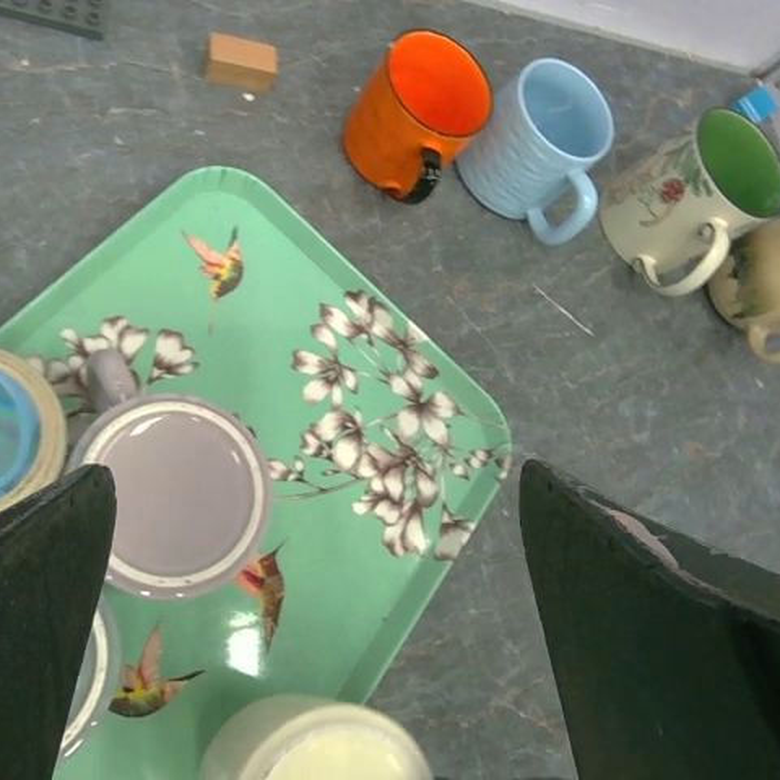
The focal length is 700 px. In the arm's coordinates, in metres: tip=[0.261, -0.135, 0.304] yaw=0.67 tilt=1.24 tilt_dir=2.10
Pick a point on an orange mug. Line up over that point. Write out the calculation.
Orange mug: pixel (420, 114)
Going straight down, the gripper lands at: (158, 567)
Gap right in the image: about 0.171 m
Gap up in the image: about 0.328 m
Image right, in the arm's axes = (cos(yaw), sin(yaw)) = (cos(0.67), sin(0.67)) = (0.784, 0.621)
Image up, in the arm's axes = (-sin(yaw), cos(yaw)) = (-0.621, 0.784)
Move = gap right * image right + gap up * image up = 0.171 * (0.784, 0.621) + 0.328 * (-0.621, 0.784) = (-0.070, 0.363) m
Goal = tip + move = (0.261, -0.135) + (-0.070, 0.363) = (0.191, 0.228) m
Length of the move = sqrt((-0.070)^2 + 0.363^2) = 0.370 m
Lined up before the move (within 0.02 m)? 0.370 >= 0.02, so no
